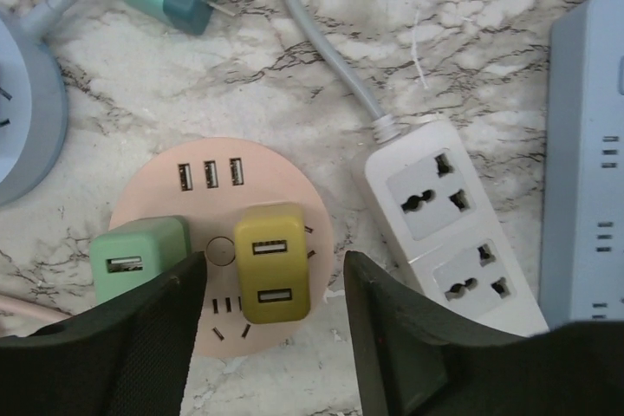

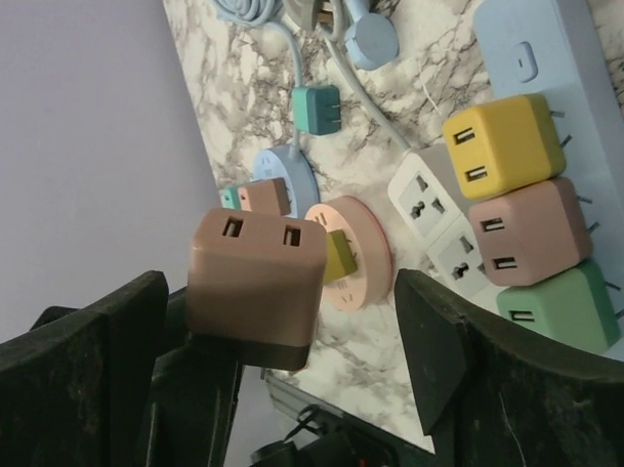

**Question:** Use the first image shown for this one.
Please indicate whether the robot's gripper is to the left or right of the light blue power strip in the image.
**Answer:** Left.

